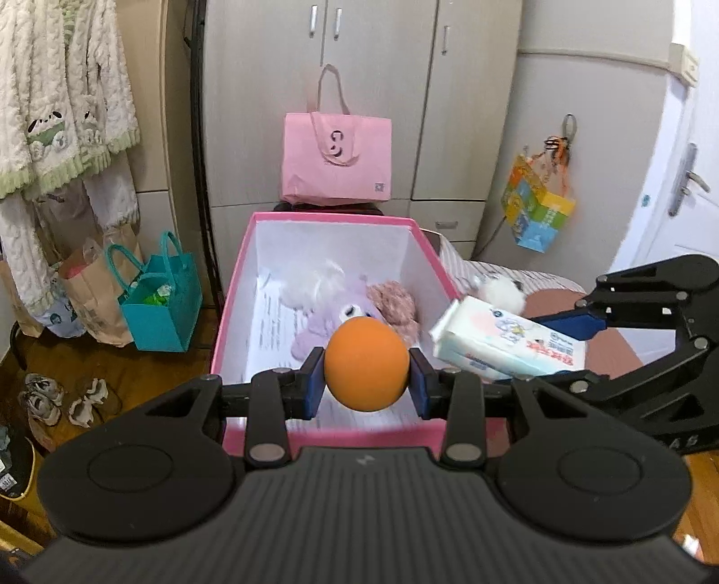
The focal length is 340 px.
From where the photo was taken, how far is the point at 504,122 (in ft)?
3.566

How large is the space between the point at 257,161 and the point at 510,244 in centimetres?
92.9

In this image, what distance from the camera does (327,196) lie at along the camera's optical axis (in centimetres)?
92.2

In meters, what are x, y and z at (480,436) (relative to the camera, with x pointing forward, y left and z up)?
(0.067, -0.027, -0.036)

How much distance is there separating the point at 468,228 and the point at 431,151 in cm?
39.5

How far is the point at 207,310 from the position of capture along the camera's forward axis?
1.218 meters

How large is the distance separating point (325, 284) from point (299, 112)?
0.727 m

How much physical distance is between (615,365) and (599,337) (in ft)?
0.208

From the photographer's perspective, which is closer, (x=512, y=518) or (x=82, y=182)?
(x=512, y=518)

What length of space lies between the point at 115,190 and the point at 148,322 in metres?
0.477

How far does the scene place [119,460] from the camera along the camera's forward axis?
1.89 inches

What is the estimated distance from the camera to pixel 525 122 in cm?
100.8

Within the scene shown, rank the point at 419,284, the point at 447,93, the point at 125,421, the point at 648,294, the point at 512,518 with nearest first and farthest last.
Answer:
the point at 512,518
the point at 125,421
the point at 648,294
the point at 419,284
the point at 447,93

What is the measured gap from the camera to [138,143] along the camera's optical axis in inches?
34.99

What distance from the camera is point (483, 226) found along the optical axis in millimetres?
1350

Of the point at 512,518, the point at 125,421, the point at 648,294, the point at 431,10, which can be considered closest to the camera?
the point at 512,518

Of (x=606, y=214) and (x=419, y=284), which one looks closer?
(x=419, y=284)

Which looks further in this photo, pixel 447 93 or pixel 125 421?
pixel 447 93

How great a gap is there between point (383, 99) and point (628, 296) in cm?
98.2

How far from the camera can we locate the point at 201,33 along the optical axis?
71.5 cm

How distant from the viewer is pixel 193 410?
7.5 centimetres

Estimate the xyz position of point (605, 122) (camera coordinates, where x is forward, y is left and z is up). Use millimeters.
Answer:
(658, -653, 416)

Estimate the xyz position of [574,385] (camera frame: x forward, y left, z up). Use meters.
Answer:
(0.120, -0.092, -0.047)
